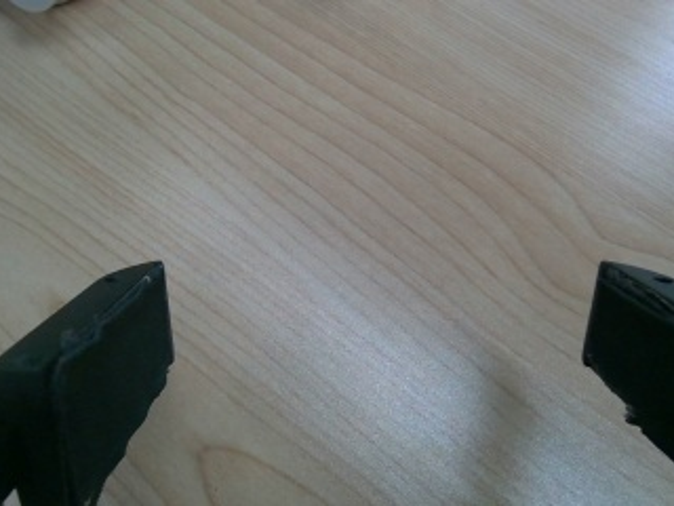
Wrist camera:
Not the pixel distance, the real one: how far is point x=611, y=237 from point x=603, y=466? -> 0.068 meters
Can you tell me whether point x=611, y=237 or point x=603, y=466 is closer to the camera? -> point x=603, y=466
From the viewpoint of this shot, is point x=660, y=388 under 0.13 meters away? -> yes
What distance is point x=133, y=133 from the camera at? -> 0.153 meters
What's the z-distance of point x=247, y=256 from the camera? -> 0.133 meters
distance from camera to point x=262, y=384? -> 0.116 meters
